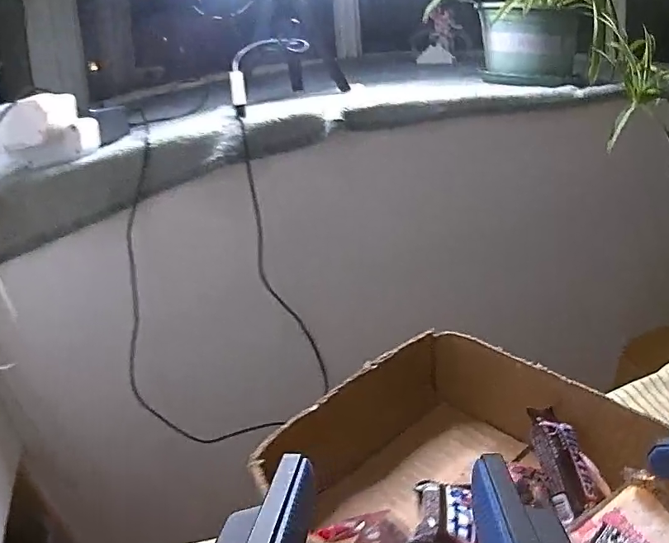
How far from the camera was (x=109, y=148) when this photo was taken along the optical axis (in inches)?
18.87

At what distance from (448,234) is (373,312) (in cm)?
13.0

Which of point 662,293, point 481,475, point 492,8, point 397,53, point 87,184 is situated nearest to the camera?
point 481,475

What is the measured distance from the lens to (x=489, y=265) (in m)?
0.631

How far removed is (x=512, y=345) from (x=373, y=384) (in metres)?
0.450

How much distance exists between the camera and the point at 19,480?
0.555 meters

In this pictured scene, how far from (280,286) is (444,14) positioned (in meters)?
0.919

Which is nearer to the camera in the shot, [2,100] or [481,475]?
[481,475]

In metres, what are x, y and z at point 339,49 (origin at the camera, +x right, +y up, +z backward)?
(0.001, 0.561, -1.191)

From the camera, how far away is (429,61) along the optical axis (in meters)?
1.078

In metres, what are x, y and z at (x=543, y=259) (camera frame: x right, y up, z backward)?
(0.283, 0.021, -0.652)

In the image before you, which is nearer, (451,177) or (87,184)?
(87,184)

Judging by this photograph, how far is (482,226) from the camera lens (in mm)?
606

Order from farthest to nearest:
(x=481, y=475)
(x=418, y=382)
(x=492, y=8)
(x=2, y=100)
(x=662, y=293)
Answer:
(x=2, y=100) → (x=662, y=293) → (x=492, y=8) → (x=418, y=382) → (x=481, y=475)

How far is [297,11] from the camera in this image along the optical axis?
57.1cm

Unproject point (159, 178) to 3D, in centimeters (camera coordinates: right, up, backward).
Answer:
(-17.6, 9.6, -48.4)

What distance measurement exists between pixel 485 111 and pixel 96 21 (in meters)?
1.012

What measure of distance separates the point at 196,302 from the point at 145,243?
87 millimetres

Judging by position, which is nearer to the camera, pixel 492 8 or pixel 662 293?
pixel 492 8

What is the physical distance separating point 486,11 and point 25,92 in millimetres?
966

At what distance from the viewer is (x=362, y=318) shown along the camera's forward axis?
24.18 inches

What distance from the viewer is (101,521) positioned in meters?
0.622

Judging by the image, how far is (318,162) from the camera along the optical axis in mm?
523
